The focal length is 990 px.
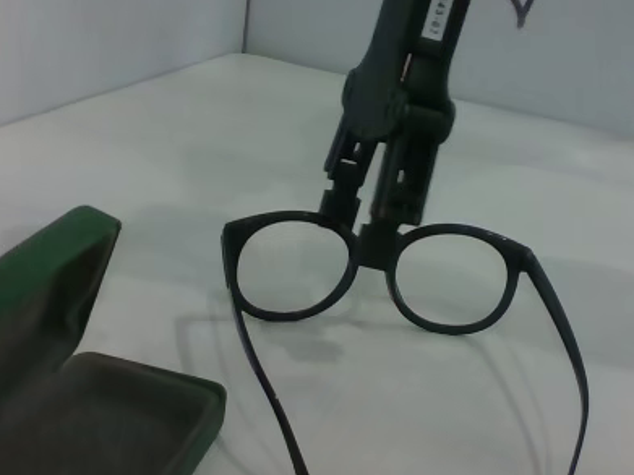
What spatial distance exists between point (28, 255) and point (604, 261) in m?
0.39

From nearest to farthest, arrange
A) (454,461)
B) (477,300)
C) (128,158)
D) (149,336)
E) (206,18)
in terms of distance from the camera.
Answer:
1. (454,461)
2. (149,336)
3. (477,300)
4. (128,158)
5. (206,18)

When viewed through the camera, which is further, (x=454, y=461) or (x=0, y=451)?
(x=454, y=461)

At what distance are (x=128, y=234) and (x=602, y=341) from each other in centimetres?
25.4

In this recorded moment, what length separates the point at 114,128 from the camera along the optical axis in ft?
2.31

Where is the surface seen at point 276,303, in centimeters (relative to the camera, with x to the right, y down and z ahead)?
(-2.0, 3.3, 48.4)

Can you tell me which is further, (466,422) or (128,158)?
(128,158)

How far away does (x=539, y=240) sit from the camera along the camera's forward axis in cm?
60.9

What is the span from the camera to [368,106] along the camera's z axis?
0.42 meters

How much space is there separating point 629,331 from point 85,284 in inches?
11.44

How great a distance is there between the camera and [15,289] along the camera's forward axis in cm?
29.3

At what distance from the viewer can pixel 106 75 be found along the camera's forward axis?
0.77 metres

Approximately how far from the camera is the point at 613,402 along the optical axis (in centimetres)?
43.8

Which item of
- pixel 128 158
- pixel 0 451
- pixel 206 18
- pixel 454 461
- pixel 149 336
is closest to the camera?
pixel 0 451

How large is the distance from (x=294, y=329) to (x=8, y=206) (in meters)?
0.19

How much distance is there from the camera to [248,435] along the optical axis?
37.9 cm

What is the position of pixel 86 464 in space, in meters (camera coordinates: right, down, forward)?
(-0.078, 0.077, 0.333)

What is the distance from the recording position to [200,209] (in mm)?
585

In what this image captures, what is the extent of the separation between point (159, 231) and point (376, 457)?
222mm

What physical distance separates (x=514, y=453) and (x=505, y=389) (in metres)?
0.05

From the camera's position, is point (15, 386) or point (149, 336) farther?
point (149, 336)

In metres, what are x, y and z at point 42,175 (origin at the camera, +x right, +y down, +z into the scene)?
(-0.167, -0.038, 0.601)

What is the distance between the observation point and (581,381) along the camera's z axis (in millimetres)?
445
